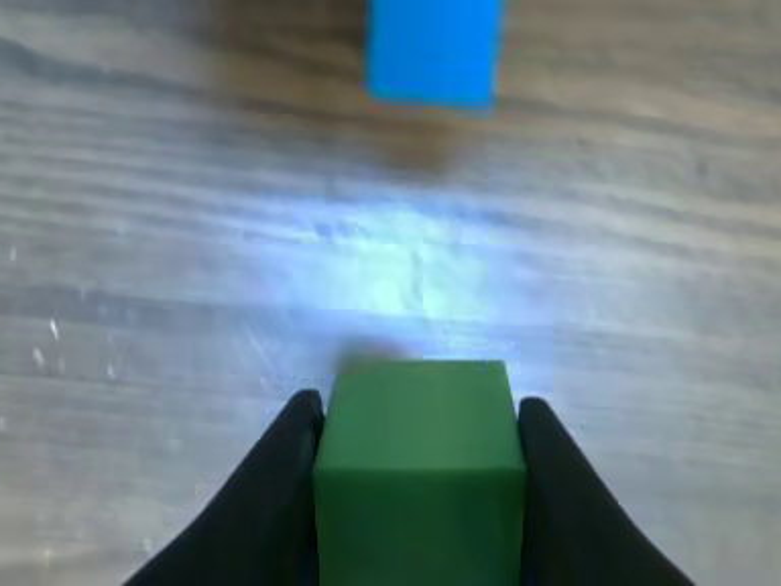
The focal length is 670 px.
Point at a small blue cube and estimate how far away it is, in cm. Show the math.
Pixel: (434, 9)
Edge pixels: (371, 32), (497, 43)
Size in the image = sqrt((497 - 371)**2 + (43 - 32)**2) = 126 px
Physical size ~ 2.6 cm
Distance from the camera = focal length * physical size / size in the image = 670 * 2.6 / 126 = 13.8 cm
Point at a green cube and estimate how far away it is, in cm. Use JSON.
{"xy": [419, 475], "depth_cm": 7.7}
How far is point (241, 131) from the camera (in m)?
0.169
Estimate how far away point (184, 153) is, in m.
0.170
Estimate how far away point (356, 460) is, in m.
0.078
